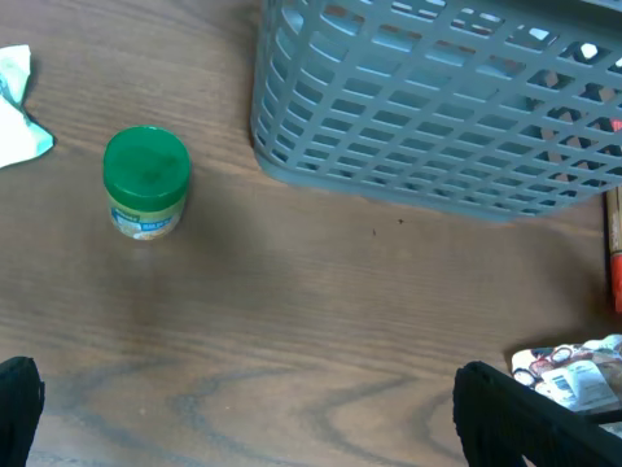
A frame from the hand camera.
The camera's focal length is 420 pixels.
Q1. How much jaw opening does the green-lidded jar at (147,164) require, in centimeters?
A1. 6.2 centimeters

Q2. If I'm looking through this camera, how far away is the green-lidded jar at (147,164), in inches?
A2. 12.6 inches

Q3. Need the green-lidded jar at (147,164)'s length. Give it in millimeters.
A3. 95 millimeters

